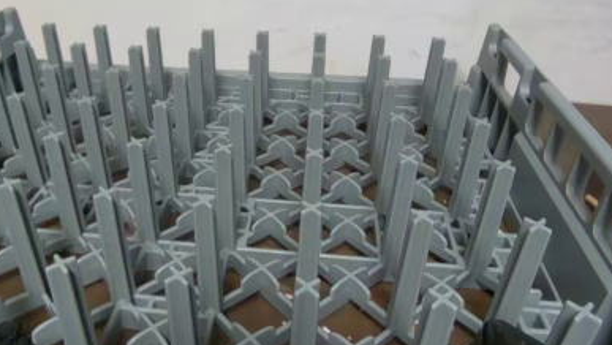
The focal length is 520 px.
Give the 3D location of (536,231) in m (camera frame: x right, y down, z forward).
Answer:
(0.105, 0.027, 0.249)

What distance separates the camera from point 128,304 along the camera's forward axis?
0.934 feet

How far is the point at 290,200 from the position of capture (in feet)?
1.242

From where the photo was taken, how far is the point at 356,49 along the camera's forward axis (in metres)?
0.592

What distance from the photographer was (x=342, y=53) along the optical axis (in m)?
0.594

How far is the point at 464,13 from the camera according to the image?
56.2cm

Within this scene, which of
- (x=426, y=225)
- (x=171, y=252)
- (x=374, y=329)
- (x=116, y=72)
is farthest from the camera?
(x=116, y=72)

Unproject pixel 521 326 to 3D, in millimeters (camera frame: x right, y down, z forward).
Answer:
(117, 85, 297)

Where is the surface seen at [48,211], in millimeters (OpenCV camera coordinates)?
(-187, 28, 354)

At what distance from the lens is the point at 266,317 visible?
0.296 metres

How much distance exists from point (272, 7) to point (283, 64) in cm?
6.7

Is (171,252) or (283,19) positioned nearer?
(171,252)

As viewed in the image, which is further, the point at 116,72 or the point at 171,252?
the point at 116,72

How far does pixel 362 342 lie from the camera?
0.914ft

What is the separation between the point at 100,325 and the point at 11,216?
3.06 inches

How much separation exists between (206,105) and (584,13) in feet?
1.297

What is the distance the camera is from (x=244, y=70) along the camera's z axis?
61.2cm

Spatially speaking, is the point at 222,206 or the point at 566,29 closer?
the point at 222,206

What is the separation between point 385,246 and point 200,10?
1.256 feet

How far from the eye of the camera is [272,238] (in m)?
0.353

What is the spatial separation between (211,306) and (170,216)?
10.6cm

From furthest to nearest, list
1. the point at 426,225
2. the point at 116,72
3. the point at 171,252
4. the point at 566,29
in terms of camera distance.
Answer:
the point at 566,29
the point at 116,72
the point at 171,252
the point at 426,225

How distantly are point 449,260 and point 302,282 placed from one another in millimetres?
104
